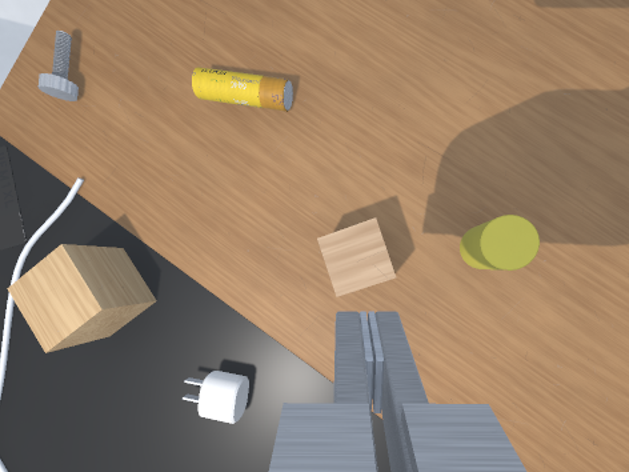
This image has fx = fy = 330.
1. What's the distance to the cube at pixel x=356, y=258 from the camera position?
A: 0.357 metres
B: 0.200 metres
B
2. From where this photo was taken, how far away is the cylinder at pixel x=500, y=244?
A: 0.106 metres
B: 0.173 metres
B
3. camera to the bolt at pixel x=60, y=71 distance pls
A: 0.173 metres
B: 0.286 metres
B
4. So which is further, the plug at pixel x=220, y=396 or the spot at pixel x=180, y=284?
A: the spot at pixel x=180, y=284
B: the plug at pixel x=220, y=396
A
